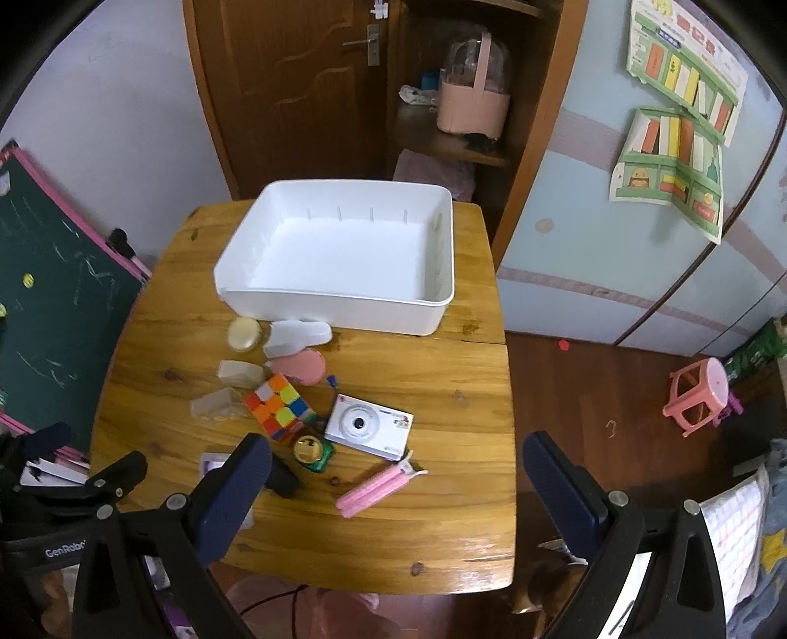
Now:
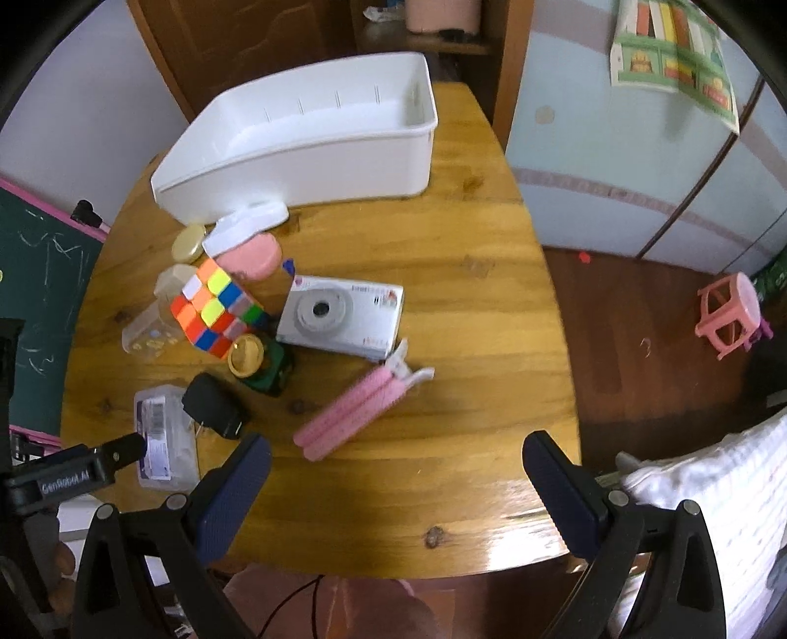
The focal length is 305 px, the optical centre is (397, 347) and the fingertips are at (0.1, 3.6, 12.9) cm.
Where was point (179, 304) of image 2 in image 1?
[254, 402]
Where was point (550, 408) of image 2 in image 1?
[501, 496]
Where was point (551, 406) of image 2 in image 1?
[502, 494]
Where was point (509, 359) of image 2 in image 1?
[478, 464]
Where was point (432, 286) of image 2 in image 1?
[432, 411]
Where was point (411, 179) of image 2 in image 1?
[427, 328]
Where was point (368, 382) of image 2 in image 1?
[386, 474]
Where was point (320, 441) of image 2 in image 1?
[352, 507]
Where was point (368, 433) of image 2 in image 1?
[380, 503]
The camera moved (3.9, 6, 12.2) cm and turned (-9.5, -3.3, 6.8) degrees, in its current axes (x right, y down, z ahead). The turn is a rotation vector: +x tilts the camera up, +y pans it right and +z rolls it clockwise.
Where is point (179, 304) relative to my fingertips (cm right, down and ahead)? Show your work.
Same point in image 1: (254, 402)
Lens distortion: too large to triangulate
Depth ≈ 19.3 cm
Right of the camera ≈ -17.2 cm
Down from the camera ≈ -3.3 cm
From the fingertips = (right, down, depth) − fingertips = (-17.2, -3.3, 19.3) − (0.1, 3.6, 12.9) = (-17.3, -6.9, 6.4) cm
Is that point where the fingertips would close? no
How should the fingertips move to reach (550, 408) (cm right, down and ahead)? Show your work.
Same point in image 1: (501, 496)
Lens distortion: too large to triangulate
Depth ≈ 20.6 cm
Right of the camera ≈ 11.5 cm
Down from the camera ≈ 4.6 cm
From the fingertips = (right, down, depth) − fingertips = (11.5, 4.6, 20.6) − (0.1, 3.6, 12.9) = (11.4, 1.0, 7.7) cm
Is that point where the fingertips would close? no
